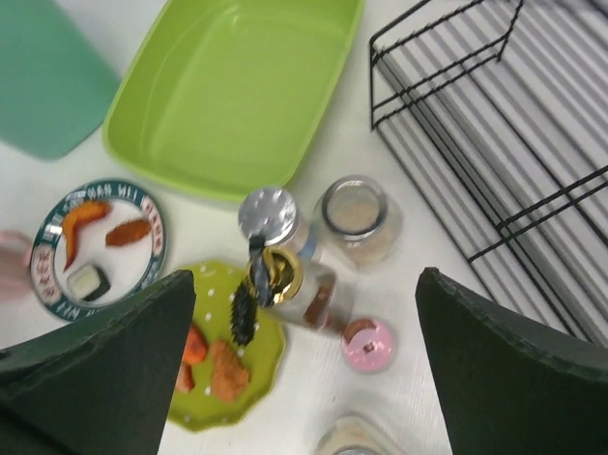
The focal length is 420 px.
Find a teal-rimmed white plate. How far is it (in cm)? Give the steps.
Pixel: (130, 264)
Opposite edges: (32, 277), (160, 213)
Apparent size = √((160 - 32)² + (277 - 213)²) = 143 px
Actual size ≈ 19.5 cm
Depth = focal length × actual size / apparent size = 420 × 19.5 / 143 = 57.3 cm
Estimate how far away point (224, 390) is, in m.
0.460
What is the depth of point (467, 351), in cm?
10.3
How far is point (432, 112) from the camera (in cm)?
54.3
